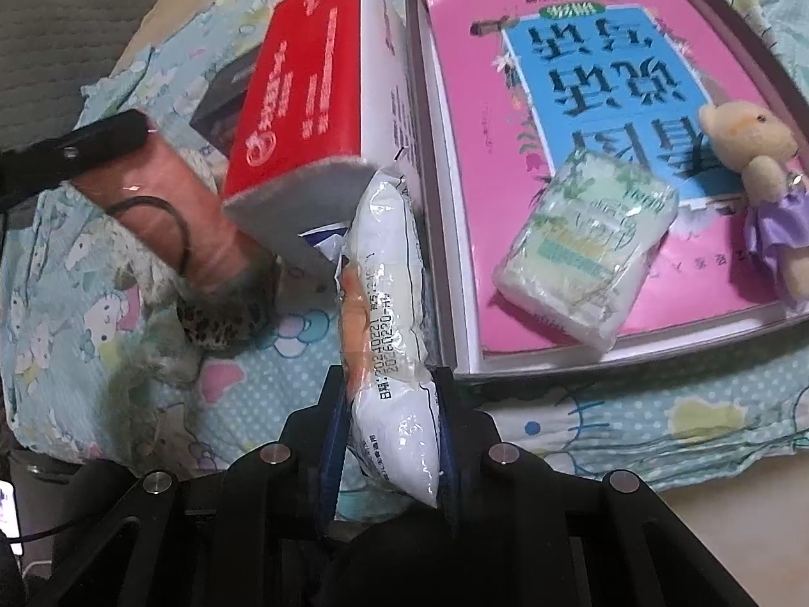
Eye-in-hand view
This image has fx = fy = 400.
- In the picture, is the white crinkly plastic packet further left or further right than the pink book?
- Left
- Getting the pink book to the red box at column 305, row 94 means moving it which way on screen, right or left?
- Left
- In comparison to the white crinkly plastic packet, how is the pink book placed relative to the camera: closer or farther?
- Farther
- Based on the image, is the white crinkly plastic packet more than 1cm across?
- Yes
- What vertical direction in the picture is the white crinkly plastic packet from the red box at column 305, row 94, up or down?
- Down
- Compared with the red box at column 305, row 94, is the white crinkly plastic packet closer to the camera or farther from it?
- Closer
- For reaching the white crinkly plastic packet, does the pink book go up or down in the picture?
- Down
